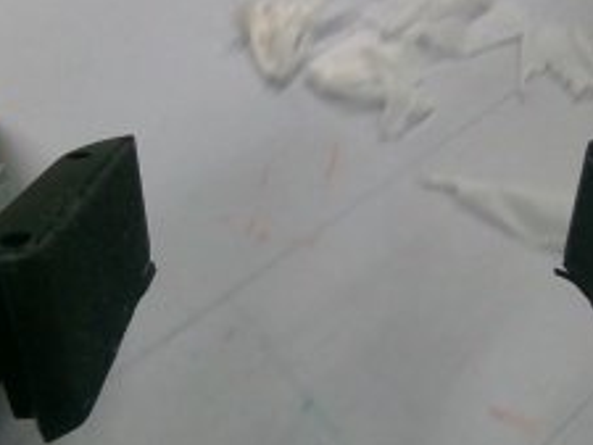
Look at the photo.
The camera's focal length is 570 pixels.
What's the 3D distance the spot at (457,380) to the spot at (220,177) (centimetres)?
approx. 10.6 centimetres
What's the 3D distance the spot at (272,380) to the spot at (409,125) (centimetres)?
approx. 10.6 centimetres
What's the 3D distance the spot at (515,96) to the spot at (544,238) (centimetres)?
approx. 6.3 centimetres
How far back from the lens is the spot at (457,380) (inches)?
approx. 6.4 inches
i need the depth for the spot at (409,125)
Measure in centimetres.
approx. 21.3 centimetres
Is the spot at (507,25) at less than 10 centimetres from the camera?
no
